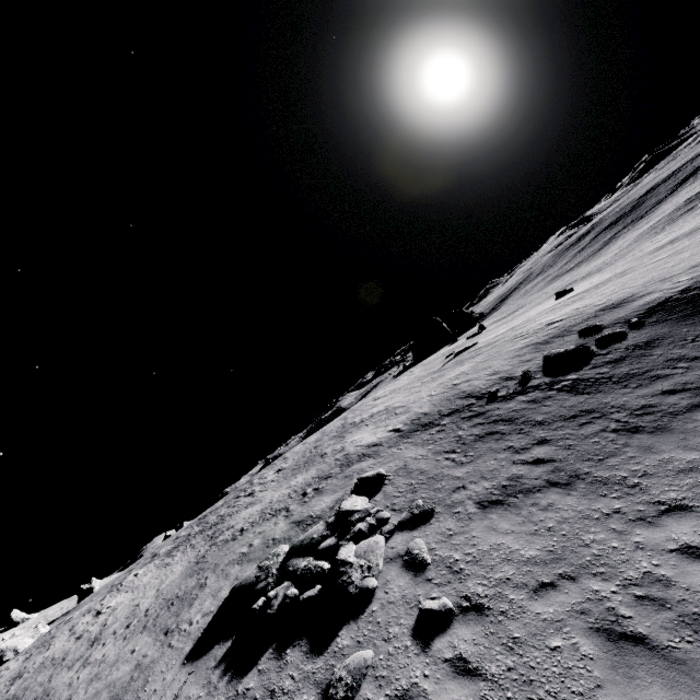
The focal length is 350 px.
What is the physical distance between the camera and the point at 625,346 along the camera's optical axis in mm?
13820

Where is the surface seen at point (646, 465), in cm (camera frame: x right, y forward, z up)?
(667, 786, -259)

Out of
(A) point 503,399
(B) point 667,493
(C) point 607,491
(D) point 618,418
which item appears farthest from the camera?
(A) point 503,399

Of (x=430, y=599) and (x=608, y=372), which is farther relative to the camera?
(x=608, y=372)

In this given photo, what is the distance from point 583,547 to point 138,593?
19857 millimetres

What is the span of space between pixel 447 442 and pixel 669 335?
8.93 m

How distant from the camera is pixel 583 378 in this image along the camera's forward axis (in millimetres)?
13172

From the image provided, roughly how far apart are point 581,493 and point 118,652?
15053 millimetres

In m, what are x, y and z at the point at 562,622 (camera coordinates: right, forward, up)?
(3.41, 5.61, -4.37)

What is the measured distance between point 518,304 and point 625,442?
68.9 meters

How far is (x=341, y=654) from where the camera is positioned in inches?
273

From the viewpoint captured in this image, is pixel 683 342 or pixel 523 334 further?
pixel 523 334

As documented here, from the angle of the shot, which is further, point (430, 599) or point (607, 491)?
point (607, 491)

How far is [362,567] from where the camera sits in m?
8.73

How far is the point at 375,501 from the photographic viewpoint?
12.0 meters

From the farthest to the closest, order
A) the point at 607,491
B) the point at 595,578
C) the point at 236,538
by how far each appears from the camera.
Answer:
1. the point at 236,538
2. the point at 607,491
3. the point at 595,578

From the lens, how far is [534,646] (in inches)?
215

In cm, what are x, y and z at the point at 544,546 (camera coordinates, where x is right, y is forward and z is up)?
(397, 716, -402)

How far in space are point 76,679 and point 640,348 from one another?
887 inches

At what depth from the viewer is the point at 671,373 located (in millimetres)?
10672

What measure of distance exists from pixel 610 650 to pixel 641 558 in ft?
5.87

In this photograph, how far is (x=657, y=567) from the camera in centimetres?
574

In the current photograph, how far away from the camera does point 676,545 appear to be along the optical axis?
5.92m
